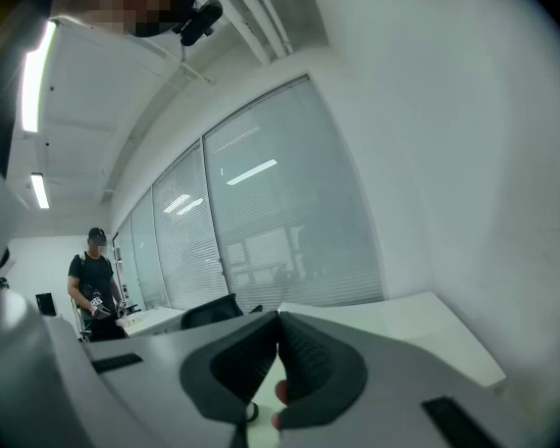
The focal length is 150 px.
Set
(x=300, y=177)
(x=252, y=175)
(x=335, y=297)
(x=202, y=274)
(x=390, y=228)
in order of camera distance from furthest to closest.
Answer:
(x=202, y=274)
(x=252, y=175)
(x=300, y=177)
(x=335, y=297)
(x=390, y=228)

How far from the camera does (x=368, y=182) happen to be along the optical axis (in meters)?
0.762

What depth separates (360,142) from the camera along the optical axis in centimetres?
78.7

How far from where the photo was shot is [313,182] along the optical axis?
0.896m

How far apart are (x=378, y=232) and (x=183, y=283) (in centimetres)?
174.5

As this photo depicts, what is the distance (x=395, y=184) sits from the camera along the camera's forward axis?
70.1 cm

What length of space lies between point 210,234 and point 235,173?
0.529 metres

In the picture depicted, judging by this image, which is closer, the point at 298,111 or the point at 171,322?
the point at 298,111

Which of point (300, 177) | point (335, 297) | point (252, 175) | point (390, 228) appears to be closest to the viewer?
point (390, 228)

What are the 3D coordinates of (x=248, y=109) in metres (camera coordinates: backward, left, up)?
(-1.150, 0.267, 0.982)

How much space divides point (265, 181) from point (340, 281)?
2.576 feet

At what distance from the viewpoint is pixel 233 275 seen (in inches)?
43.46

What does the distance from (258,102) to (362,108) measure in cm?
82.3

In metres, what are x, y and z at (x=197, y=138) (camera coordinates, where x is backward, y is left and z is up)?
(-1.369, 0.839, 0.889)

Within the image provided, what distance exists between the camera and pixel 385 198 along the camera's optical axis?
2.369ft

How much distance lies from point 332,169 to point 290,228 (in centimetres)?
42.7

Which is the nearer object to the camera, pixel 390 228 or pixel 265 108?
pixel 390 228

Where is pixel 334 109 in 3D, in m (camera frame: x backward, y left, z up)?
(-0.858, -0.350, 0.751)

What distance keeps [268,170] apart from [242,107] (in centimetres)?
73.3

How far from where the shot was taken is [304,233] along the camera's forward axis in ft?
2.956

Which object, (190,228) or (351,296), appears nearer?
(351,296)

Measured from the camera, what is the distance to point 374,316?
0.563 m

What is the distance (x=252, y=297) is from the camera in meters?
1.028
